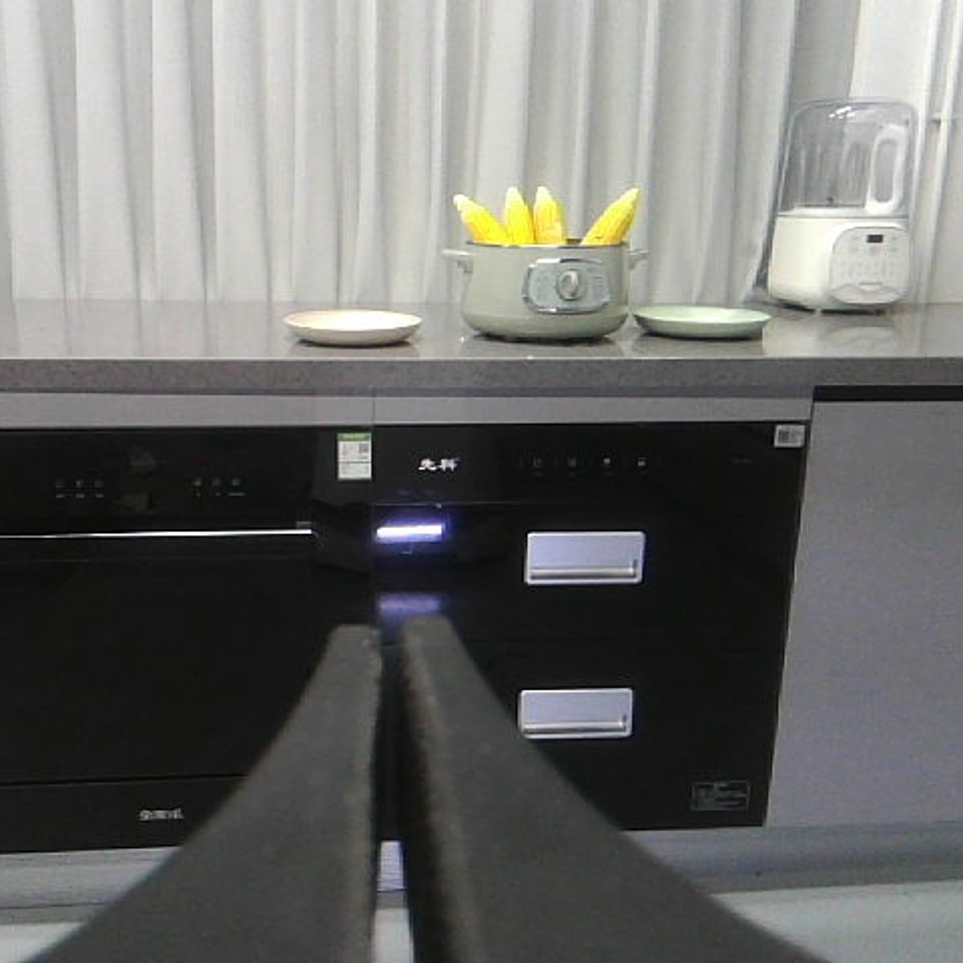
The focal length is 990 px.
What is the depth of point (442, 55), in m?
1.751
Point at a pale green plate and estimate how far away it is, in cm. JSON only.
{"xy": [703, 322], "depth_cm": 142.4}
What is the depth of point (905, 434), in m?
1.345
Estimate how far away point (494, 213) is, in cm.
183.8
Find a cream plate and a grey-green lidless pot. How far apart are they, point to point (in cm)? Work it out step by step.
Cream plate: at (354, 326), depth ≈ 145.5 cm
Grey-green lidless pot: at (544, 291), depth ≈ 133.7 cm
Offset in the image plane ≈ 26.3 cm
Depth offset = 145.5 - 133.7 = 11.8 cm
Distance = √(offset in the image plane² + depth offset²) = √(26.3² + 11.8²) = 28.8 cm
